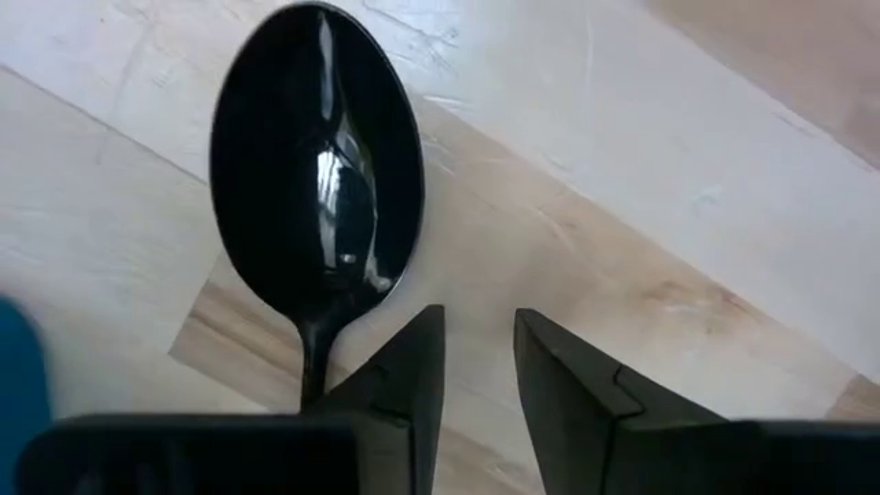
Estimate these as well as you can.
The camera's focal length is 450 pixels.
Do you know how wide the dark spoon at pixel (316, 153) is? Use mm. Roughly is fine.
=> 48
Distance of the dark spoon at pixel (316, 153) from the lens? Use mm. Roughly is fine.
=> 96
